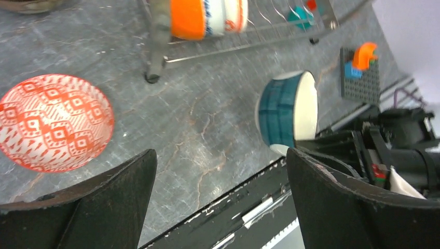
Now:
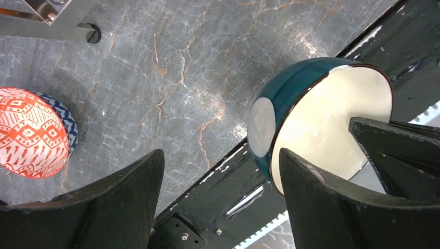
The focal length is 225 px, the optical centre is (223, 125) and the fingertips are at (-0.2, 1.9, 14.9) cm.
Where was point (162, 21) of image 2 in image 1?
[204, 93]
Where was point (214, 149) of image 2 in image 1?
[207, 192]
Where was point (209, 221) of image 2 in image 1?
out of view
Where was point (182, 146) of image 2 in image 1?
[182, 183]
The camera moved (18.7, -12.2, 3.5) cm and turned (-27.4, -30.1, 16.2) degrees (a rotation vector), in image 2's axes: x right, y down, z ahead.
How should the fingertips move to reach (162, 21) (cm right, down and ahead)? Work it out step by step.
In image 1: (204, 93)
Lens distortion: small
Corrected for the turn = (204, 93) rotated by (27.4, 30.1, -16.2) degrees = (309, -58)
Parallax in x = 309 − 162 = 147 px
Pixels from centre = 309 − 223 = 86 px
Depth = (focal length × move right − pixels from centre × move ahead) ÷ parallax = (225 × 18.7 − 86 × 3.5) ÷ 147 = (4207.5 − 301) ÷ 147 = 3906.5 ÷ 147 = 26.6 cm
Right of the camera = (x − centre x) × depth ÷ focal length = (162 − 223) × 26.6 ÷ 225 = -7.2 cm
Down from the camera = (y − centre y) × depth ÷ focal length = (21 − 125) × 26.6 ÷ 225 = -12.3 cm
From the fingertips = (right, down, depth) − fingertips = (-7.2, -12.3, 26.6) − (-0.2, 1.9, 14.9) = (-7.0, -14.2, 11.7) cm
Would the fingertips close on that exact spot? no
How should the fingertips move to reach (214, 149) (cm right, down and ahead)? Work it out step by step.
In image 1: (207, 192)
Lens distortion: small
Corrected for the turn = (207, 192) rotated by (27.4, 30.1, -16.2) degrees = (338, 65)
Parallax in x = 338 − 214 = 124 px
Pixels from centre = 338 − 223 = 115 px
Depth = (focal length × move right − pixels from centre × move ahead) ÷ parallax = (225 × 18.7 − 115 × 3.5) ÷ 124 = (4207.5 − 402.5) ÷ 124 = 3805 ÷ 124 = 30.7 cm
Right of the camera = (x − centre x) × depth ÷ focal length = (214 − 223) × 30.7 ÷ 225 = -1.2 cm
Down from the camera = (y − centre y) × depth ÷ focal length = (149 − 125) × 30.7 ÷ 225 = 3.3 cm
From the fingertips = (right, down, depth) − fingertips = (-1.2, 3.3, 30.7) − (-0.2, 1.9, 14.9) = (-1.0, 1.4, 15.8) cm
Would the fingertips close on that exact spot? no
